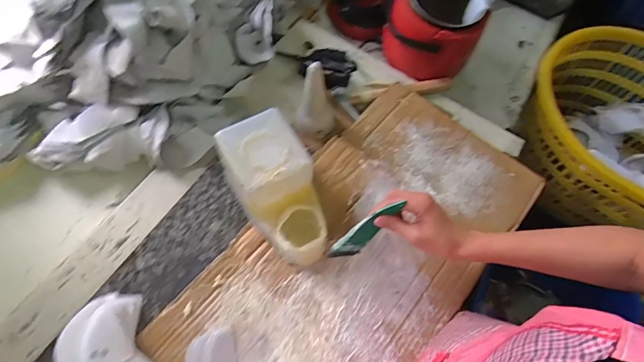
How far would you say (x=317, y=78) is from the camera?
0.614 metres

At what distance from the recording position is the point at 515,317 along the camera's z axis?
1225mm

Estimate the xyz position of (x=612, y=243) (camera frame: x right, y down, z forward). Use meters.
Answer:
(0.320, 0.069, 0.416)

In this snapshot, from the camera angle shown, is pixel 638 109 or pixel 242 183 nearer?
pixel 242 183

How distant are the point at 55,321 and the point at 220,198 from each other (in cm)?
28.5

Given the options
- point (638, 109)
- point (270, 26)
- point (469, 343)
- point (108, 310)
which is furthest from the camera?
point (638, 109)

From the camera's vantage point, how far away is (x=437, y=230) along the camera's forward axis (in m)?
0.498

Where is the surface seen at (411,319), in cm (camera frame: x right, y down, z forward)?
(13.5, 20.7, 57.7)

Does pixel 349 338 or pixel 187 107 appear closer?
pixel 349 338

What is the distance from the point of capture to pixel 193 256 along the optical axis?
1.981ft

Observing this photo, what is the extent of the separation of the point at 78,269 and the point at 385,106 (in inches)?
22.86

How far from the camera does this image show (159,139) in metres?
0.644

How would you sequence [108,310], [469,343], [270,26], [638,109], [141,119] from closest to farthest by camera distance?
[469,343], [108,310], [141,119], [270,26], [638,109]

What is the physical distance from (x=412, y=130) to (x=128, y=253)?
52.0 centimetres

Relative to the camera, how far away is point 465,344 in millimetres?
478

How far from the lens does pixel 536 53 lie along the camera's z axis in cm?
93.0

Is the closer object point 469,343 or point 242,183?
point 469,343

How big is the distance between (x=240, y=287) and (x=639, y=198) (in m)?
0.782

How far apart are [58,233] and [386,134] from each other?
0.584 metres

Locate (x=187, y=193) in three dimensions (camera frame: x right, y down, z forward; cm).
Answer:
(-22.1, 2.1, 64.4)

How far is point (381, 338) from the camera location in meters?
0.562

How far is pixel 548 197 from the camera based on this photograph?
907 millimetres

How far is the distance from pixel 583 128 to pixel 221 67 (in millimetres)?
884
